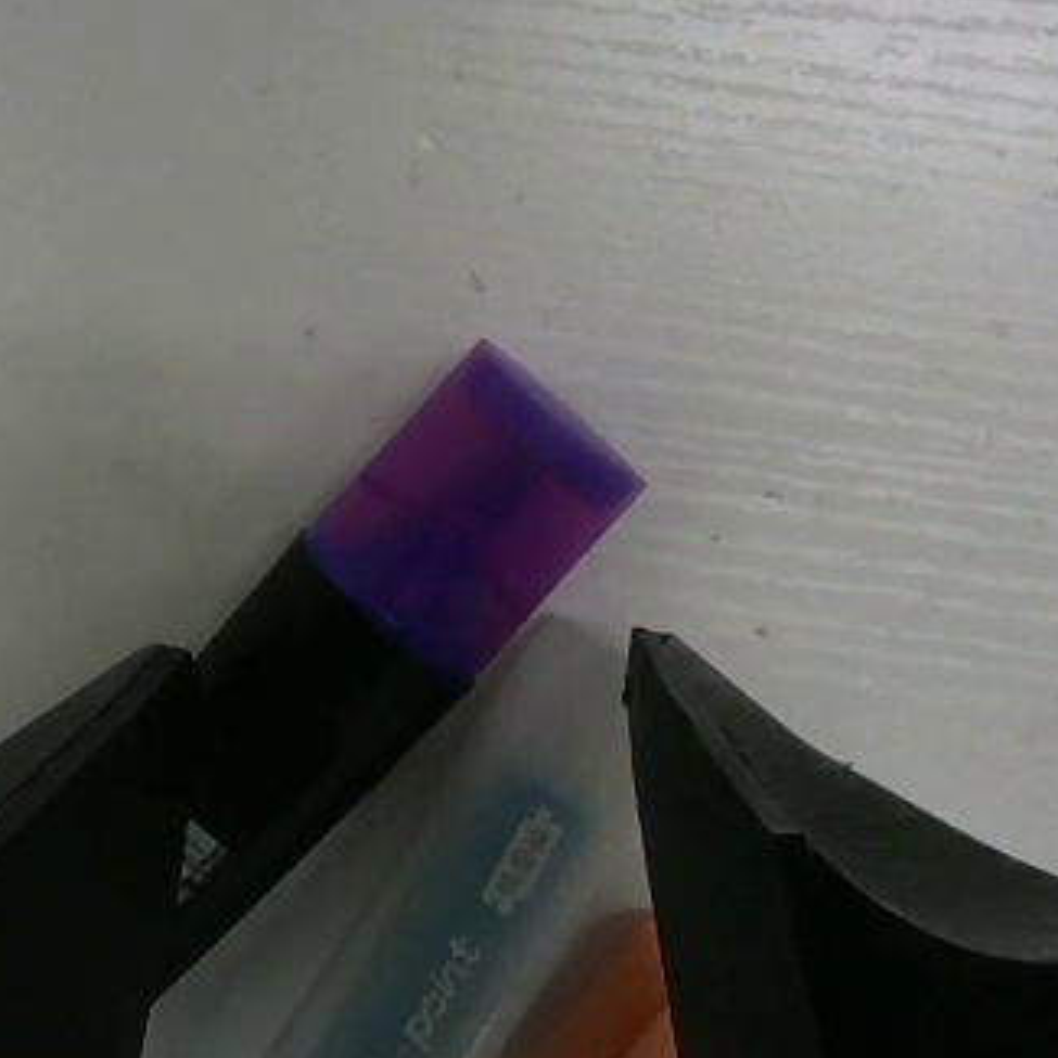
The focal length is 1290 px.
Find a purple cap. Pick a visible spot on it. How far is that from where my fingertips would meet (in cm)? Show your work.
Where the fingertips would meet: pixel (410, 667), depth: about 14.9 cm
Purple cap: pixel (496, 489), depth: about 14.6 cm
Forward = object depth - fingertip depth = 14.6 - 14.9 = -0.3 cm
Right of the fingertips: about 1.0 cm
Down from the fingertips: about -2.0 cm
Total distance = sqrt(forward^2 + right^2 + down^2) = sqrt((-0.3)^2 + 1.0^2 + (-2.0)^2) = 2.3 cm
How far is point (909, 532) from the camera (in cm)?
15.8
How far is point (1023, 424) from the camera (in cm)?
15.5
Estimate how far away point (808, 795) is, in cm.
9.4
